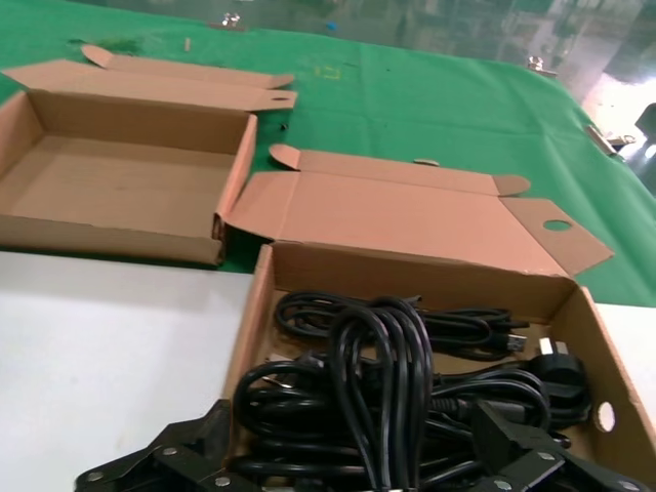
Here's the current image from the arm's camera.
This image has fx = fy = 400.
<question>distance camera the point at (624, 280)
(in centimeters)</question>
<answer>40.7 centimeters</answer>
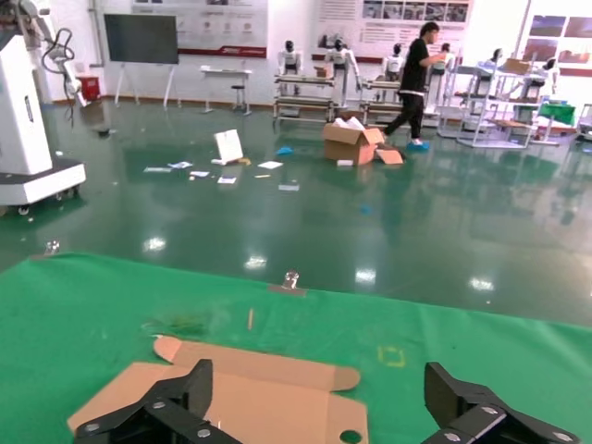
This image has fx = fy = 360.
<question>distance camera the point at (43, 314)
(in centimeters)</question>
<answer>60.6 centimeters</answer>
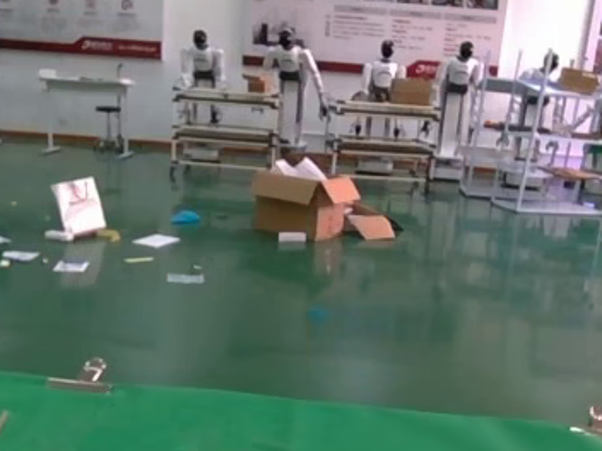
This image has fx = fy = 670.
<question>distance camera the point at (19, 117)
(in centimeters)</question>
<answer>756.4 centimeters</answer>
